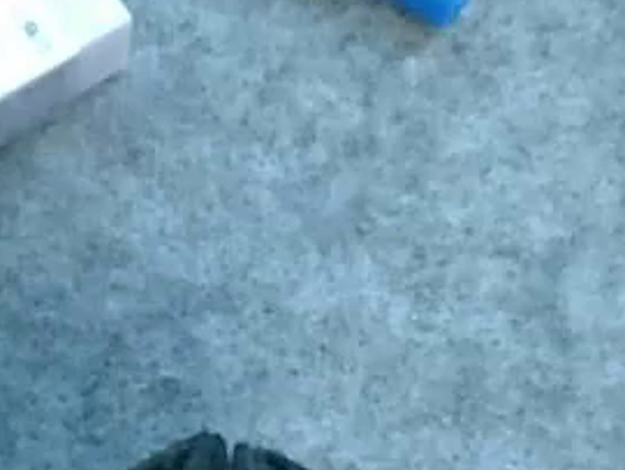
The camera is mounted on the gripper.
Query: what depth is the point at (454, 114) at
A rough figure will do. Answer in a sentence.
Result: The point at (454, 114) appears at a camera distance of 15 centimeters.
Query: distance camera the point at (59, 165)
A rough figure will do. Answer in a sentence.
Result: The point at (59, 165) lies at roughly 14 centimeters from the camera.
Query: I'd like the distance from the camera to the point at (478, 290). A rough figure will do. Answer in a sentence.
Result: From where the picture was taken, the point at (478, 290) is about 14 centimeters away.
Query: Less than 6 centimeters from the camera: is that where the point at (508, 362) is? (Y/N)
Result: N
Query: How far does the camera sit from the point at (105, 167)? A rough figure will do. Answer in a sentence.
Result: The z-distance from the camera to the point at (105, 167) is 14 centimeters.
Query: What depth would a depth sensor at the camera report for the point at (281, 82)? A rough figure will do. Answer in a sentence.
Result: From the lens, the point at (281, 82) is about 15 centimeters away.
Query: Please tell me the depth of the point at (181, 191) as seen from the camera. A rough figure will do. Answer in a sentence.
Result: The camera is separated from the point at (181, 191) by 14 centimeters.
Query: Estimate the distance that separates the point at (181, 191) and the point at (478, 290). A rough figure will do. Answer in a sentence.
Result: From the point at (181, 191) to the point at (478, 290) it is 4 centimeters.
